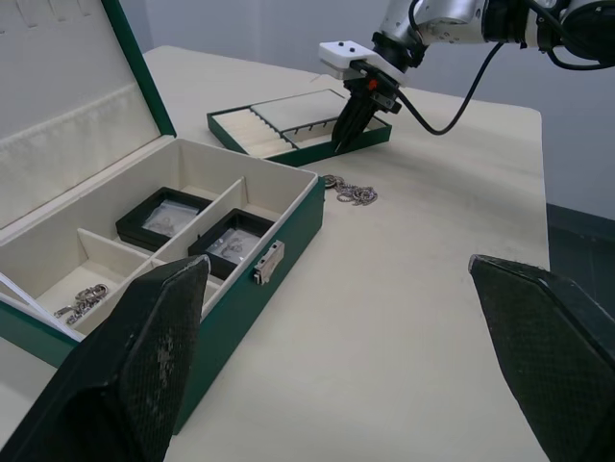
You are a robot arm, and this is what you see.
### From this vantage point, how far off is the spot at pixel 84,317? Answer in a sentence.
The range from the camera to the spot at pixel 84,317 is 24.2 cm.

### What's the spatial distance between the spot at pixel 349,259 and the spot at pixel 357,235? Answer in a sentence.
The distance from the spot at pixel 349,259 to the spot at pixel 357,235 is 3.6 cm.

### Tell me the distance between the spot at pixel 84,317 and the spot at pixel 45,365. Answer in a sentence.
The distance from the spot at pixel 84,317 to the spot at pixel 45,365 is 5.2 cm.

